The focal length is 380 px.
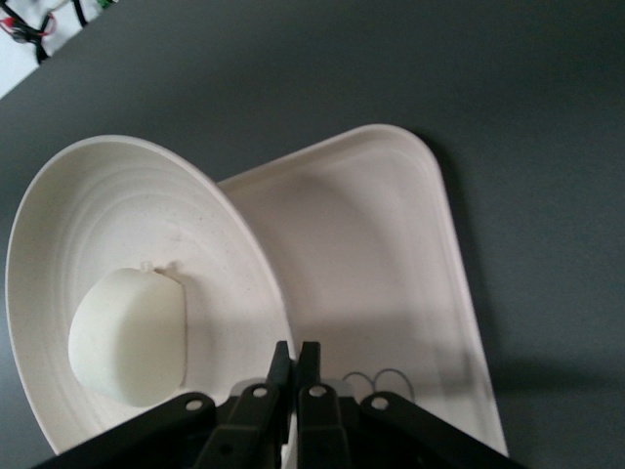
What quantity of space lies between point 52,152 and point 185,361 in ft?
0.930

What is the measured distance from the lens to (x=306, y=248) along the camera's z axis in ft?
0.732

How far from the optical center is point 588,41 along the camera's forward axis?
0.537 ft

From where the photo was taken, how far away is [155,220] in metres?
0.199

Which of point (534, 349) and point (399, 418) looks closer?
point (399, 418)

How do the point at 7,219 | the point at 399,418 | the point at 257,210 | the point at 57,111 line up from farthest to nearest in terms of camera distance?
the point at 7,219, the point at 57,111, the point at 257,210, the point at 399,418

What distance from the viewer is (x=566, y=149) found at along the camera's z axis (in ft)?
0.545

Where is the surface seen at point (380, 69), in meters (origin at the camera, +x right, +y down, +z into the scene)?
(0.036, -0.092, 0.208)

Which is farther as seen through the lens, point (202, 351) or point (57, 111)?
point (57, 111)

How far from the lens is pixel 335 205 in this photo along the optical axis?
0.215m

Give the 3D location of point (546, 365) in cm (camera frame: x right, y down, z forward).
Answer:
(10.4, 5.9, 16.9)

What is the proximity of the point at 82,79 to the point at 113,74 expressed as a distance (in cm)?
4.5

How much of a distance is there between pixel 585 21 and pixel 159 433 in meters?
0.226

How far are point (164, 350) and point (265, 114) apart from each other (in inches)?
6.01

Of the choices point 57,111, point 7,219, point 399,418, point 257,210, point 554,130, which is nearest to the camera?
point 399,418

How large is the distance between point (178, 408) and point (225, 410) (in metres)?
0.015

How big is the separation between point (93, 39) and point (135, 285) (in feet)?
0.884

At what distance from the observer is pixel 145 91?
0.981 feet

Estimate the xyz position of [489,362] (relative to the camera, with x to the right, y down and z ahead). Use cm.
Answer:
(8.3, 6.1, 17.9)

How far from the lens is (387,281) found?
201 millimetres

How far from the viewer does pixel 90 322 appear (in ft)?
0.564

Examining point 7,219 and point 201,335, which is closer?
point 201,335

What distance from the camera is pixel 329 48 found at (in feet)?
0.733
